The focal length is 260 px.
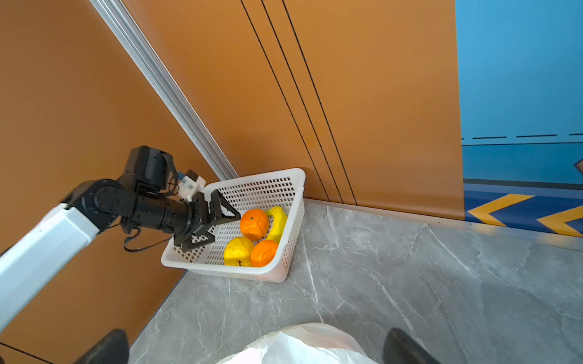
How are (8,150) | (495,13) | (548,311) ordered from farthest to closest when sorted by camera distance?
1. (8,150)
2. (548,311)
3. (495,13)

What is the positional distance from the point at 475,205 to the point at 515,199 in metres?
0.054

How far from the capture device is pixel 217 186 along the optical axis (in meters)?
0.768

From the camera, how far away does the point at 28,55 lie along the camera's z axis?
1.485ft

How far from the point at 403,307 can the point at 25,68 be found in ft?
2.646

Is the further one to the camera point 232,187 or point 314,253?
point 232,187

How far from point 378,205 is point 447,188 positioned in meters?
0.145

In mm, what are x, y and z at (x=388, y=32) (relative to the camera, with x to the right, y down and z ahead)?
(122, -181, 369)

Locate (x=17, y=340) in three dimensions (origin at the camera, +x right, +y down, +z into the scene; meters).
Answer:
(-0.570, 0.310, 0.446)

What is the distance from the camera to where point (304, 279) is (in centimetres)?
53.2

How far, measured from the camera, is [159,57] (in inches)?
24.55

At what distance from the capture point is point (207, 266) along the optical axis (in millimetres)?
521

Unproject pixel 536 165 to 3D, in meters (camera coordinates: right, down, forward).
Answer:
(0.323, -0.018, 0.402)

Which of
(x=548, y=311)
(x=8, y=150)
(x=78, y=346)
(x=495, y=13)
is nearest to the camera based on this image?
(x=495, y=13)

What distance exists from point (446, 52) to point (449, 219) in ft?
0.946

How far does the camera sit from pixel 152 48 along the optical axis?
61.3cm

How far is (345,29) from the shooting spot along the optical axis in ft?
1.275

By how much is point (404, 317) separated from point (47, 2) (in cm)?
86.1

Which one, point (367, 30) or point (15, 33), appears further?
point (15, 33)

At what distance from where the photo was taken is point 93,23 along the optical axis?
0.538m

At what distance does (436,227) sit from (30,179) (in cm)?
79.9

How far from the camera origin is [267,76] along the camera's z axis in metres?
0.508
